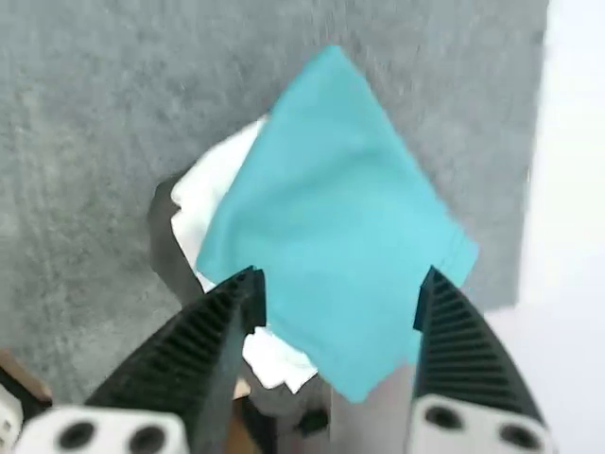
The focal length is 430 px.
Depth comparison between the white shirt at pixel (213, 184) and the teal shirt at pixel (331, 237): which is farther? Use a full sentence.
Comparing the teal shirt at pixel (331, 237) and the white shirt at pixel (213, 184), the more distant object is the teal shirt.
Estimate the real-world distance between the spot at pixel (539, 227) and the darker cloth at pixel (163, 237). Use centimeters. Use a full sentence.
A string stretched from the spot at pixel (539, 227) to the darker cloth at pixel (163, 237) would measure 36.3 centimetres.
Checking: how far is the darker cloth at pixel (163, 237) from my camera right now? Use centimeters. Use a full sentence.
The distance between the lens and the darker cloth at pixel (163, 237) is 25.4 centimetres.
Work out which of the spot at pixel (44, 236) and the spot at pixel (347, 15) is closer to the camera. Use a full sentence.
Of the two, the spot at pixel (44, 236) and the spot at pixel (347, 15), the one nearest the camera is the spot at pixel (44, 236).
